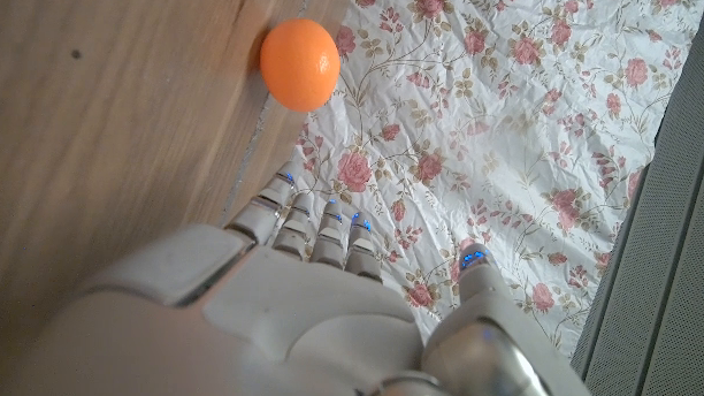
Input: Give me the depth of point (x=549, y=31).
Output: Roughly 0.581 meters.
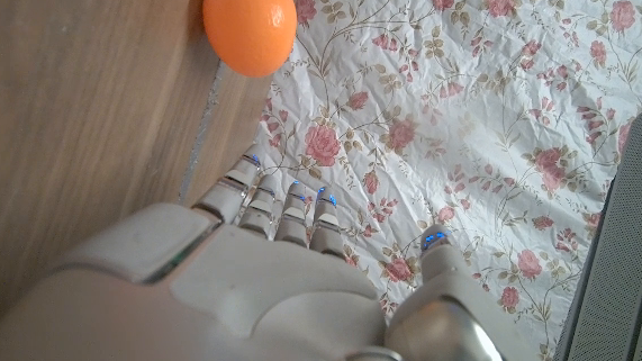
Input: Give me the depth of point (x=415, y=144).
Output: Roughly 0.552 meters.
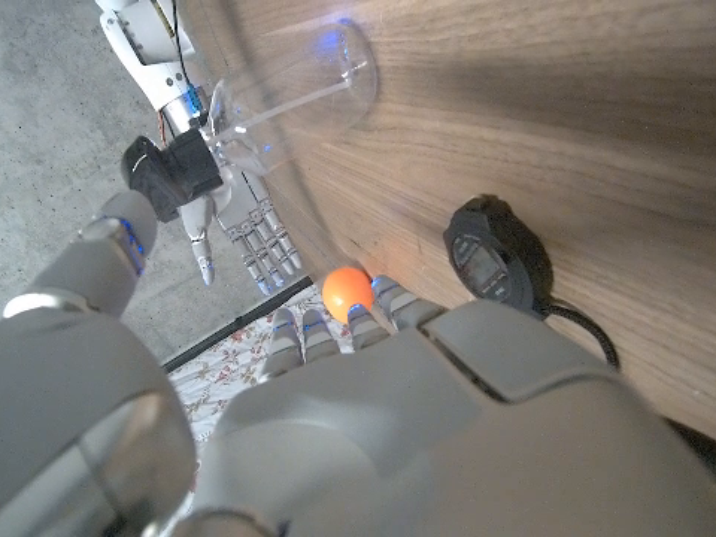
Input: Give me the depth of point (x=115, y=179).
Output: Roughly 0.783 meters.
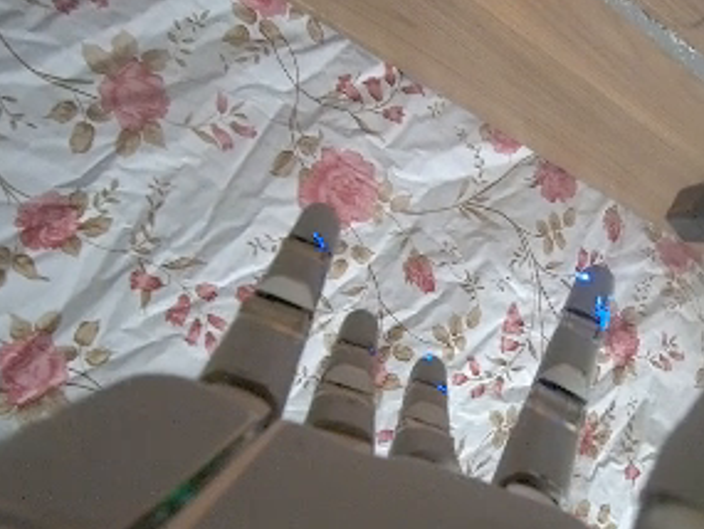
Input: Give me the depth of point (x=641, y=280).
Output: Roughly 0.591 meters.
